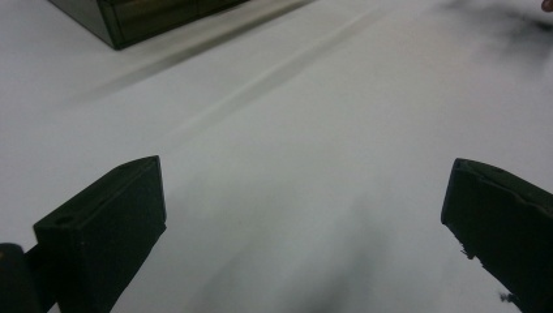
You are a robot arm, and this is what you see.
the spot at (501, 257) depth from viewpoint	6.9 cm.
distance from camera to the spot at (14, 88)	18.0 cm.
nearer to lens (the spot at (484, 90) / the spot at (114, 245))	The spot at (114, 245).
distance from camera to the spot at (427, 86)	23.5 cm.
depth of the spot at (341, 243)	14.3 cm.
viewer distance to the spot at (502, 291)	13.9 cm.
